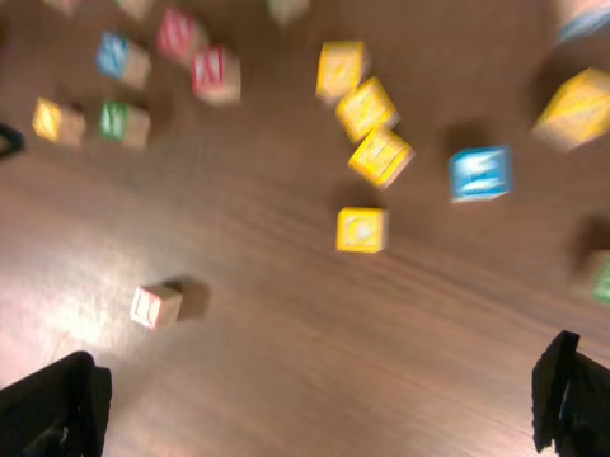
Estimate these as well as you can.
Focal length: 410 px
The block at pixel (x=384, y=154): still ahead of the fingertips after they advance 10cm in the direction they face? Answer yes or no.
Yes
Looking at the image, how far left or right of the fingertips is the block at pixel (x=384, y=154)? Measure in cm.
5.9 right
